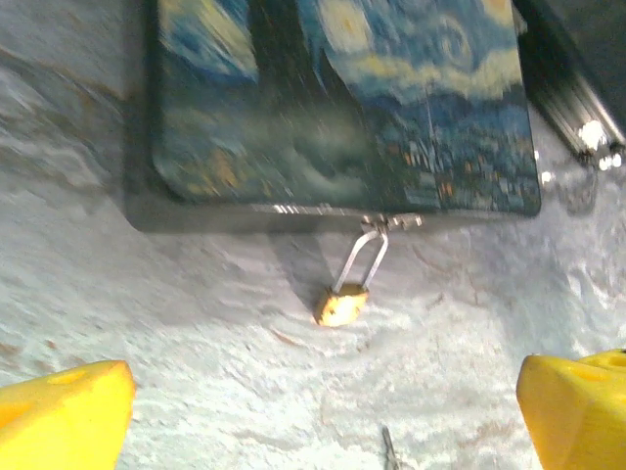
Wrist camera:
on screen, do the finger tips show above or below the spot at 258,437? above
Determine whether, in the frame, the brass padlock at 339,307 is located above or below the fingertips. above
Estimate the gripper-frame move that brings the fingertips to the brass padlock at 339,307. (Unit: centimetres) right by 1.1 centimeters, down by 7.0 centimeters, forward by 12.5 centimeters
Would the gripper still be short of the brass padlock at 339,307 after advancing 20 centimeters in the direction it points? no
